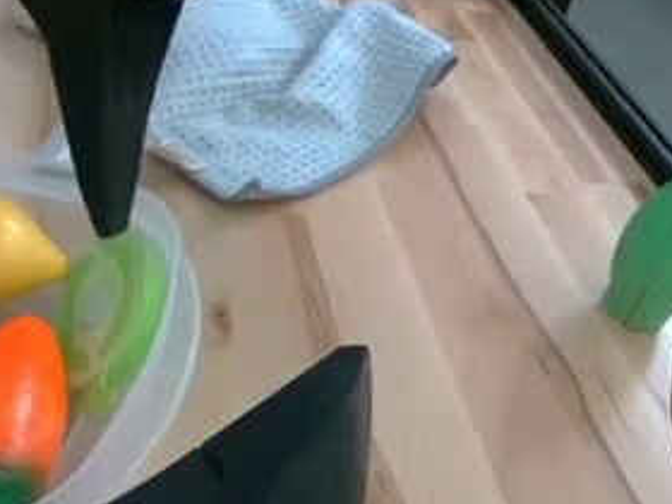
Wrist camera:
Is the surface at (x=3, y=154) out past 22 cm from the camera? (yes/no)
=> yes
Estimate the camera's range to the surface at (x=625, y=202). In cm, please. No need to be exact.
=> 46 cm
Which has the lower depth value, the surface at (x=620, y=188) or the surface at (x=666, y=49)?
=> the surface at (x=620, y=188)
